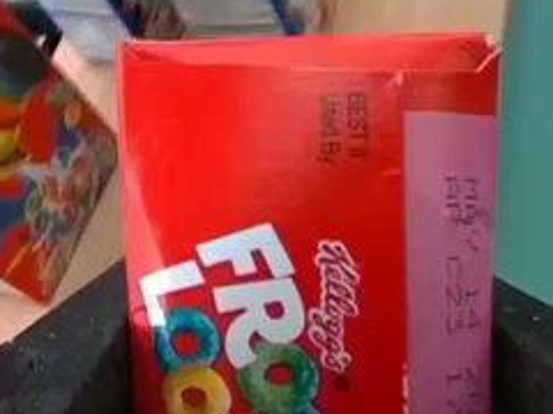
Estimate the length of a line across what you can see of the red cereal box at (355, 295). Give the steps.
Real span ≈ 3.8 cm
Edge pixels: (130, 295), (489, 295)
Span in pixels = 489 - 130 = 359 px
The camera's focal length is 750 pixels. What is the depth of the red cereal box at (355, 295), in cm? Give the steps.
Depth = focal length · real span / span in pixels = 750 · 3.8 / 359 = 7.9 cm
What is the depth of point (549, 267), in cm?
26.0
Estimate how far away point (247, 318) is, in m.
0.077
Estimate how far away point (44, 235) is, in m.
0.264
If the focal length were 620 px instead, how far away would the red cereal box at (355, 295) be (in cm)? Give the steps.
Depth = focal length · real span / span in pixels = 620 · 3.8 / 359 = 6.6 cm
